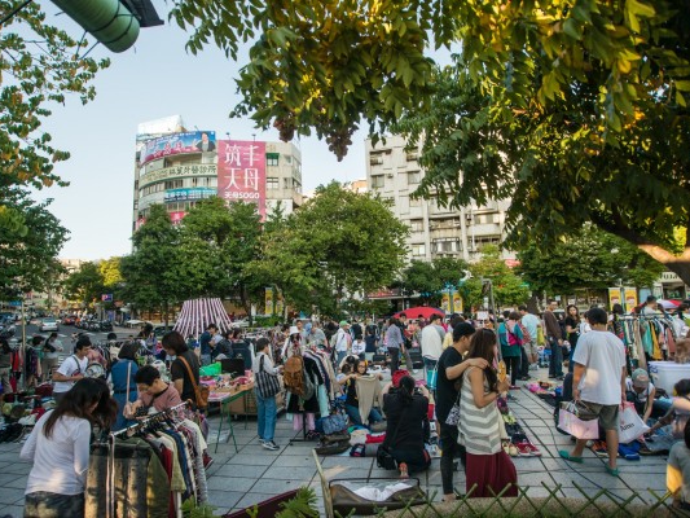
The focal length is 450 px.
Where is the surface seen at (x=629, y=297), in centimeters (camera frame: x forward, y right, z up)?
(1650, 1023, -137)

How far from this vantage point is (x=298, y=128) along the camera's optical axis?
10.7ft

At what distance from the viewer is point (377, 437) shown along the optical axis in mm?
6800

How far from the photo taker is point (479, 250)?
44.7 m

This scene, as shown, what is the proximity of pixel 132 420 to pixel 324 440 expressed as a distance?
2811mm

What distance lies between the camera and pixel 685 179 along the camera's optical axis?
3.88 metres

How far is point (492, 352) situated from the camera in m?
4.16

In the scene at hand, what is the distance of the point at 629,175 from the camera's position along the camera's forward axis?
3.42 metres

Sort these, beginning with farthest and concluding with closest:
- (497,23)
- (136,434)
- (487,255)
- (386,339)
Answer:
(487,255), (386,339), (136,434), (497,23)

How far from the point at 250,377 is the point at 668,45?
8.26 m

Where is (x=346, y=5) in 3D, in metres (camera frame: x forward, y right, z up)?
(2.88, 0.01, 1.62)

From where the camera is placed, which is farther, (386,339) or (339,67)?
(386,339)

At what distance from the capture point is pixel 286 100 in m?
2.65

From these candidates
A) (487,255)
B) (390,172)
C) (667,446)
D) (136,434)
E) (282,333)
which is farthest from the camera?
(390,172)

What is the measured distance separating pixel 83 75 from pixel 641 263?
35.4 m

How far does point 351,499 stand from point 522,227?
9.41 feet

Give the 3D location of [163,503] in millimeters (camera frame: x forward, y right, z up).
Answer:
(3450, -1411, -1897)

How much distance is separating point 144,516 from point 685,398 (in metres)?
5.51

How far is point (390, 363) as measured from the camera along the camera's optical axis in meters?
14.1

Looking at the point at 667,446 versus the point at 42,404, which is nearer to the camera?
the point at 667,446

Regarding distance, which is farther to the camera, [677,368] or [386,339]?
[386,339]

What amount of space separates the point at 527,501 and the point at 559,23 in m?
2.66

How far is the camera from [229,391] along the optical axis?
25.7ft
